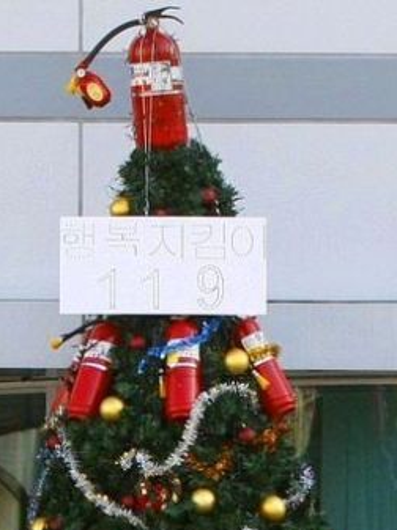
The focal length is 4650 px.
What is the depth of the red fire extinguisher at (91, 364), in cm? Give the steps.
Edge pixels: (103, 320), (81, 419)
Actual size ≈ 33.4 cm
Size in pixels = √((103 − 81)² + (419 − 320)²) = 101 px
Depth = focal length × actual size ÷ size in pixels = 4650 × 33.4 ÷ 101 = 1537.7 cm
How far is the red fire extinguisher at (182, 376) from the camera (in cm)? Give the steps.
Edge pixels: (182, 319), (181, 421)
Actual size ≈ 33.2 cm
Size in pixels = √((182 − 181)² + (421 − 319)²) = 102 px
Depth = focal length × actual size ÷ size in pixels = 4650 × 33.2 ÷ 102 = 1513.5 cm
